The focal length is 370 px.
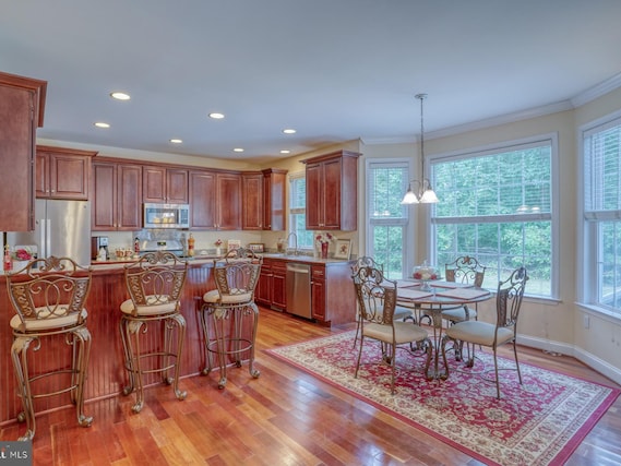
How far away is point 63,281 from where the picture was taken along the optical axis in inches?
107

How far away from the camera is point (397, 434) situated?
247 centimetres

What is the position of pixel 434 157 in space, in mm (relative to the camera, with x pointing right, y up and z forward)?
(1739, 1054, 5227)

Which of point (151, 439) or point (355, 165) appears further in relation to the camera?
point (355, 165)

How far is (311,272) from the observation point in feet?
17.6

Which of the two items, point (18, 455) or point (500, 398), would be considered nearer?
point (18, 455)

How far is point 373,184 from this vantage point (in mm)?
5576

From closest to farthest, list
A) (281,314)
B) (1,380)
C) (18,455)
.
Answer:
(18,455) < (1,380) < (281,314)

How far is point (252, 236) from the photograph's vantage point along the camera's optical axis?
24.9ft

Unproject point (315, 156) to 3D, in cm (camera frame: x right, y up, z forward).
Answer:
(9, 125, 610)

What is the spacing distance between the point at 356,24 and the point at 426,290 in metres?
2.38

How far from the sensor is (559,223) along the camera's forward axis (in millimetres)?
4108

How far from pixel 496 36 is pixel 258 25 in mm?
1643

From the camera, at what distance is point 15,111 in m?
2.60

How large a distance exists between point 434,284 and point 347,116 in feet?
7.17

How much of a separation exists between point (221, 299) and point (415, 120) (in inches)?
126

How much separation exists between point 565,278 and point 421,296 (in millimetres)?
1962

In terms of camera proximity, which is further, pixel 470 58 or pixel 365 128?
pixel 365 128

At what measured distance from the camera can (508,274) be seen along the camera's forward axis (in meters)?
4.54

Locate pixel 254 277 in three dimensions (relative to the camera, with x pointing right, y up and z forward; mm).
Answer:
(-511, -410, 3400)

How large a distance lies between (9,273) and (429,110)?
4166 millimetres

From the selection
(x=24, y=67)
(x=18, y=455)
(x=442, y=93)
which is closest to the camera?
(x=18, y=455)

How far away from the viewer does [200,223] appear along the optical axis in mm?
6579
